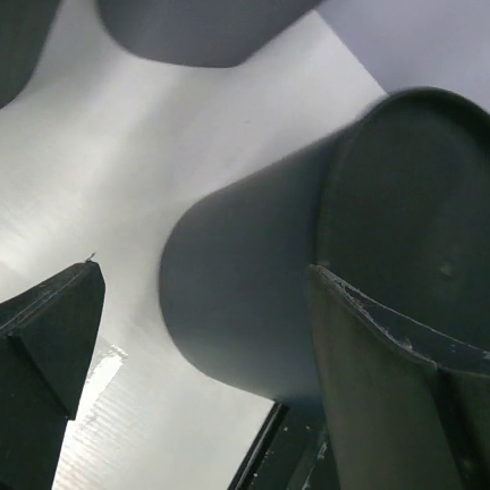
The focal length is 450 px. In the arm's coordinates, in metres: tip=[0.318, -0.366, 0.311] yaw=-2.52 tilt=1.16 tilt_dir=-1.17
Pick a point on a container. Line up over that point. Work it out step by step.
Container: at (201, 273)
Spot straight below the gripper: (67, 298)
Error right in the picture ≈ 0.091 m
Error up in the picture ≈ 0.019 m
Picture right, in the arm's axes = (cos(yaw), sin(yaw)) = (cos(-2.52), sin(-2.52)) = (-0.813, -0.582)
Picture up, in the arm's axes = (-sin(yaw), cos(yaw)) = (0.582, -0.813)
Move = error right × picture right + error up × picture up = 0.091 × (-0.813, -0.582) + 0.019 × (0.582, -0.813) = (-0.063, -0.068) m
Goal = tip + move = (0.318, -0.366) + (-0.063, -0.068) = (0.255, -0.434) m
Length of the move = √((-0.063)² + (-0.068)²) = 0.093 m
Lined up already (within 0.02 m)? 0.093 ≥ 0.02, so no
